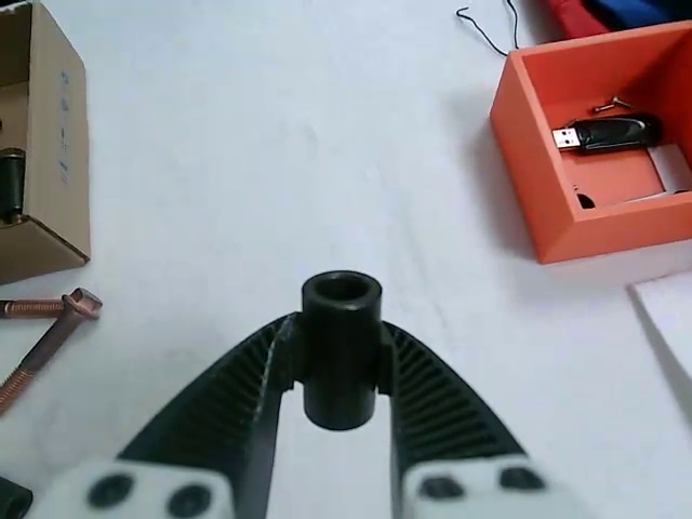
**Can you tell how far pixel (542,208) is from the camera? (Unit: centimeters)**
24.4 centimeters.

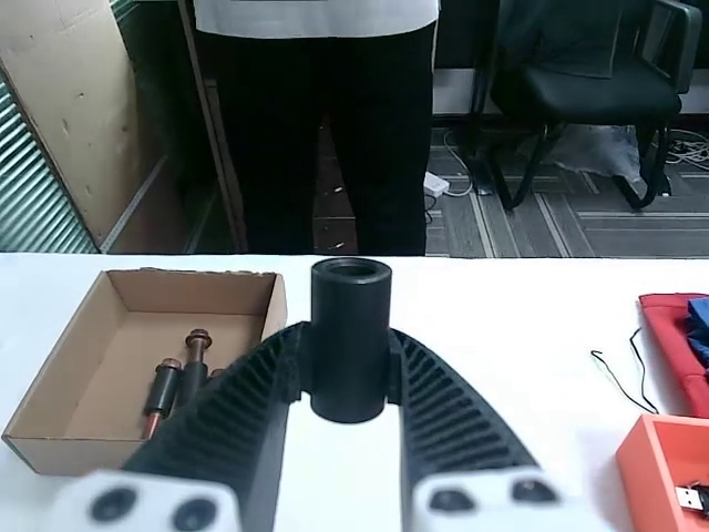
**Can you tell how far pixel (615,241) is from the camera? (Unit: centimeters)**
148.6 centimeters.

